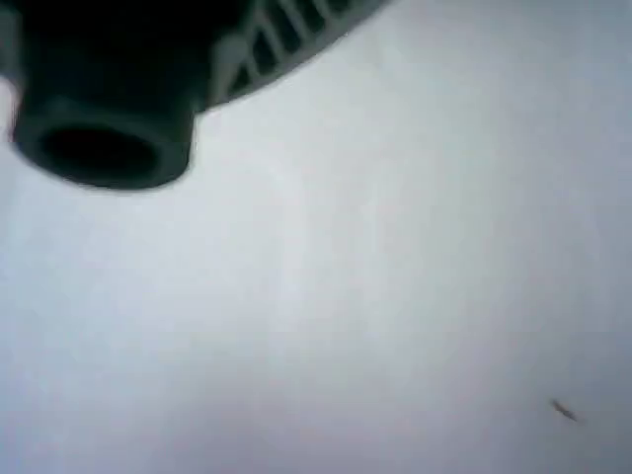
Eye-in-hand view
Seen from the camera, pixel <496, 21> lies at a depth of 17.9 centimetres.
